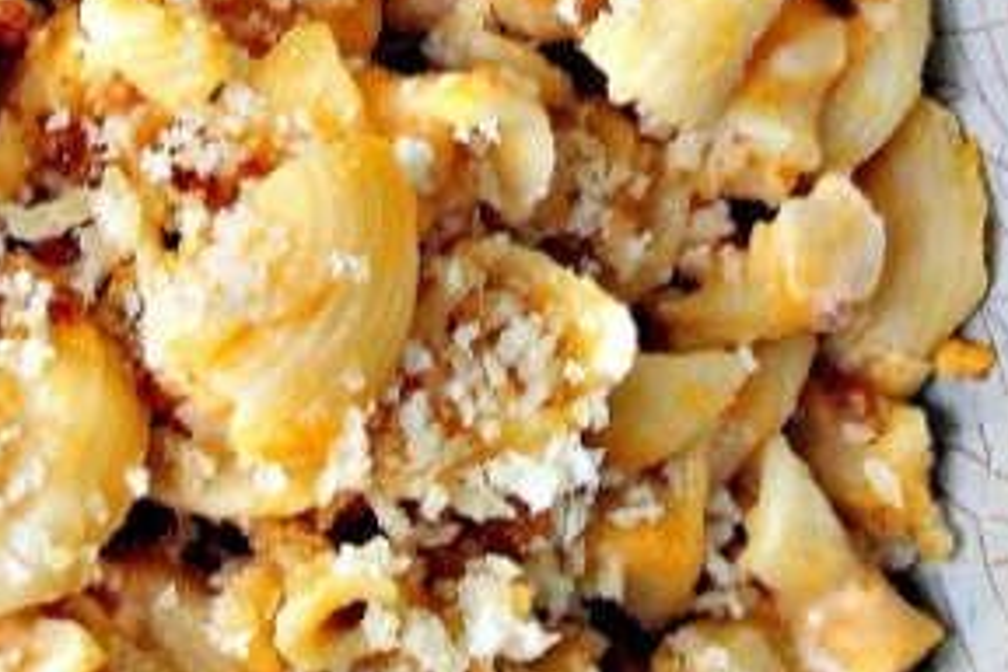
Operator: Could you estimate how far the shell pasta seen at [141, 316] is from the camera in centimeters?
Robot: about 34.9 centimetres
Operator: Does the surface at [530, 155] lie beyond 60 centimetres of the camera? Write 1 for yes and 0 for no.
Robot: 0
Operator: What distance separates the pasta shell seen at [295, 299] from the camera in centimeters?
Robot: about 33.9 centimetres
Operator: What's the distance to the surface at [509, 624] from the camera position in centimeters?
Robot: about 34.6 centimetres
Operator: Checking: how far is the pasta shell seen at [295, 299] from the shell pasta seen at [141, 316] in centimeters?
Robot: about 1.6 centimetres
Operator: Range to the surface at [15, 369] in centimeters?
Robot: about 34.6 centimetres
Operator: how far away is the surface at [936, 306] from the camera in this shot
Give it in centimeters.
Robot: about 37.3 centimetres
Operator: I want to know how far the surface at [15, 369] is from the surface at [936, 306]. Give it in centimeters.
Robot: about 8.3 centimetres
